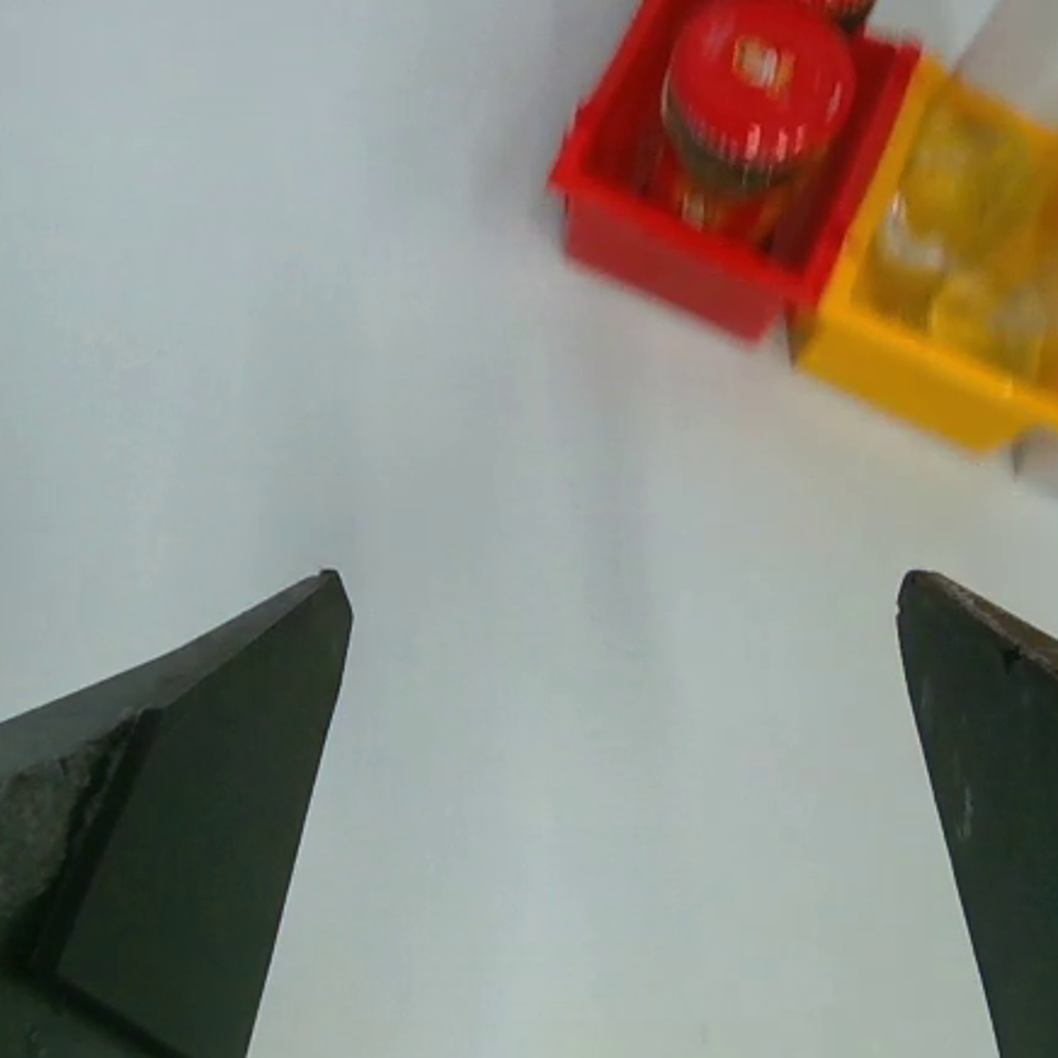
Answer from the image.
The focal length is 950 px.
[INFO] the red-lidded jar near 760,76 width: 61 millimeters
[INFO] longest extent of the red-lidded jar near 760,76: 87 millimeters
